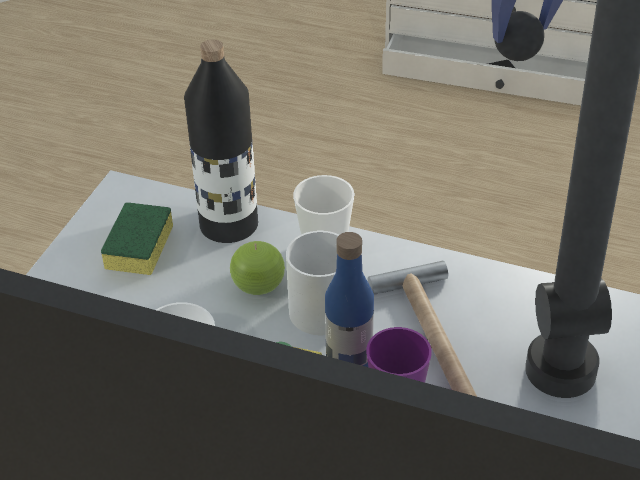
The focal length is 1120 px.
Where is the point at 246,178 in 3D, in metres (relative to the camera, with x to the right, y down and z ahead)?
(-0.104, -0.087, 1.579)

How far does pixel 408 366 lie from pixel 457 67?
7.163ft

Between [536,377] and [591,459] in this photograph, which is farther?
[536,377]

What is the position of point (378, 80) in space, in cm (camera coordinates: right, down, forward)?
(18.5, -50.4, 353.1)

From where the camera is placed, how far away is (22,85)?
354.6cm

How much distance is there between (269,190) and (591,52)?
2054 mm

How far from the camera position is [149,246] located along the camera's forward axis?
1.583 metres

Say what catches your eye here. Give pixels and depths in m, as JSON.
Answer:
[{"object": "mug", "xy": [309, 288], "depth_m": 1.445}, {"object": "hammer", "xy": [426, 315], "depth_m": 1.491}]

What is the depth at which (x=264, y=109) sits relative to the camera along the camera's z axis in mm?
3427

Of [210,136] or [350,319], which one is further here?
[210,136]

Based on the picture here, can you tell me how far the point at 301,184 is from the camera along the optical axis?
5.165 feet

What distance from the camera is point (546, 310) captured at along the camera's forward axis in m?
1.345

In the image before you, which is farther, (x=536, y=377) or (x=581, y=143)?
(x=536, y=377)

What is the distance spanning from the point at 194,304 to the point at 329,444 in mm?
797

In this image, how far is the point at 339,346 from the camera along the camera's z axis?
1381 mm

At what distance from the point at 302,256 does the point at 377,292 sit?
0.393 feet

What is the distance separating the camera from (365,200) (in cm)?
310.1

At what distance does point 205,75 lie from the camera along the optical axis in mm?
1473
